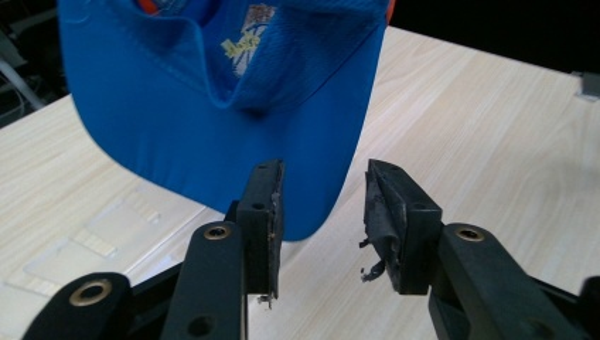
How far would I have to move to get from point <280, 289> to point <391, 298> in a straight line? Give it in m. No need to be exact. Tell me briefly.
Straight line: 0.08 meters.

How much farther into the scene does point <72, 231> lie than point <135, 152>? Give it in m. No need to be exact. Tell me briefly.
Point <72, 231> is 0.10 meters farther back.

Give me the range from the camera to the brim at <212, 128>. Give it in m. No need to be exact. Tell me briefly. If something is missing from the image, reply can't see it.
Roughly 0.17 meters.

